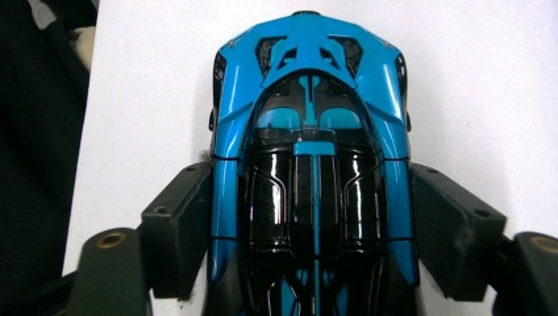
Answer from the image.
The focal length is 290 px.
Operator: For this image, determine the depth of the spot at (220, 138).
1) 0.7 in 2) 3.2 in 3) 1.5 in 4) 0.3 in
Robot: 2)
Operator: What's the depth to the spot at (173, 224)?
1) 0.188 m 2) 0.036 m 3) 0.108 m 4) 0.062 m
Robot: 4)
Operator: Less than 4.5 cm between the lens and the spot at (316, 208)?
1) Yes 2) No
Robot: 2)
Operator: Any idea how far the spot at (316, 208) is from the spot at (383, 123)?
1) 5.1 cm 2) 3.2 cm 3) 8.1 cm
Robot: 2)
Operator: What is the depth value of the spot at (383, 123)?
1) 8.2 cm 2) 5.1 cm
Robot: 1)
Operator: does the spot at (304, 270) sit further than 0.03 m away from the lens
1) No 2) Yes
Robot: 2)
